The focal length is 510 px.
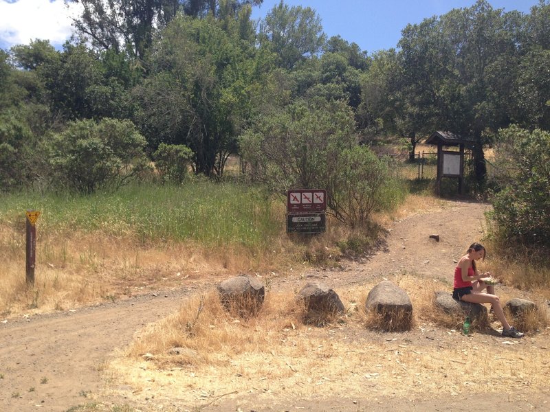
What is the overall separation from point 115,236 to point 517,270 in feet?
26.6

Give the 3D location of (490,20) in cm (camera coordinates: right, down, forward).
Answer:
(871, -752, 2045)

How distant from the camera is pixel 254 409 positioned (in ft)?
14.6

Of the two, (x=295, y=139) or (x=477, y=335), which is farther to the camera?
(x=295, y=139)

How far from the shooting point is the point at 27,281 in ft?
26.0

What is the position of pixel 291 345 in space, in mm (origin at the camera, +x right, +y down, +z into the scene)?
(199, 1718, 6246)

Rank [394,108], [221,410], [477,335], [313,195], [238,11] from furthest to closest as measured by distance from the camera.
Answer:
[238,11], [394,108], [313,195], [477,335], [221,410]

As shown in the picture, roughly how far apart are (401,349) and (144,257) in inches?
217

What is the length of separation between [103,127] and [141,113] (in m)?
6.93

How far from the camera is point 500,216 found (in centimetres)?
1077

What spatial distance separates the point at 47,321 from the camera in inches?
274

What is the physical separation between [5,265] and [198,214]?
399 centimetres

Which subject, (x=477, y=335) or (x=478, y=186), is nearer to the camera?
(x=477, y=335)

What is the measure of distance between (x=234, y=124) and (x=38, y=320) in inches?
597

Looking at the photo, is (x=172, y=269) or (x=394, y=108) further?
(x=394, y=108)

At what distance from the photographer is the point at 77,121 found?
15.2 meters

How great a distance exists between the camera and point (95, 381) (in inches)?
195

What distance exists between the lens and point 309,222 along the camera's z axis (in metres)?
11.4

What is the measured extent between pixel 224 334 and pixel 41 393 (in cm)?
218

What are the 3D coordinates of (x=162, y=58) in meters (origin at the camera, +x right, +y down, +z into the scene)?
(-5.36, -7.06, 24.12)

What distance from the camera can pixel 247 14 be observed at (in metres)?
37.1

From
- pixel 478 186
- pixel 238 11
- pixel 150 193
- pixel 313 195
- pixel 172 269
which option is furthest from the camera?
pixel 238 11

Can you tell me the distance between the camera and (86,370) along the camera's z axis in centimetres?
524
